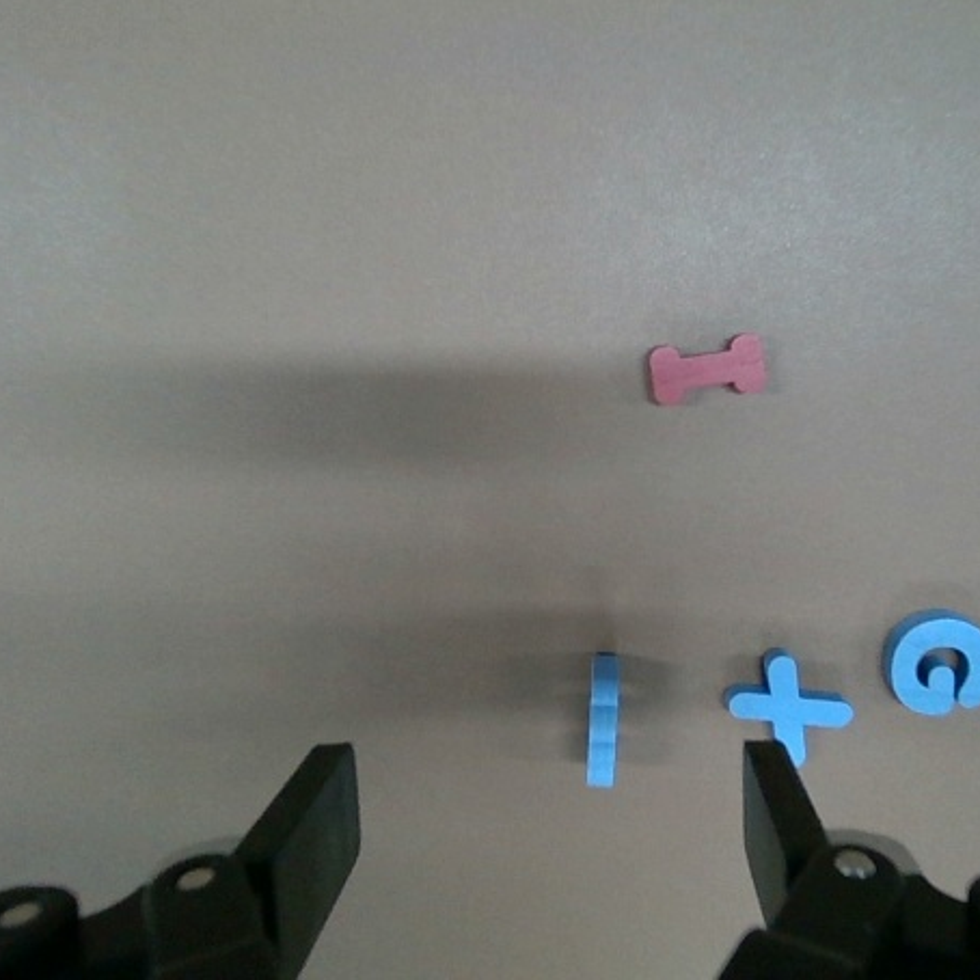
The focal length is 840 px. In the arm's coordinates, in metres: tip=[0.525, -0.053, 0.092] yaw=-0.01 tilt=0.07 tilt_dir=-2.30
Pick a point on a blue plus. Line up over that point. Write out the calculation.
Blue plus: pixel (791, 706)
Spot straight below the gripper: (580, 608)
Gap right in the picture ≈ 0.064 m
Gap up in the picture ≈ -0.029 m
Picture right, in the arm's axes = (cos(yaw), sin(yaw)) = (cos(-0.01), sin(-0.01)) = (1.000, -0.010)
Picture up, in the arm's axes = (-sin(yaw), cos(yaw)) = (0.010, 1.000)
Move = gap right · picture right + gap up · picture up = 0.064 · (1.000, -0.010) + (-0.029) · (0.010, 1.000) = (0.064, -0.030) m
Target = tip + move = (0.525, -0.053) + (0.064, -0.030) = (0.589, -0.083) m
Distance to move = √(0.064² + (-0.030)²) = 0.071 m
Lined up to begin with (within 0.02 m)? 0.071 ≥ 0.02, so no
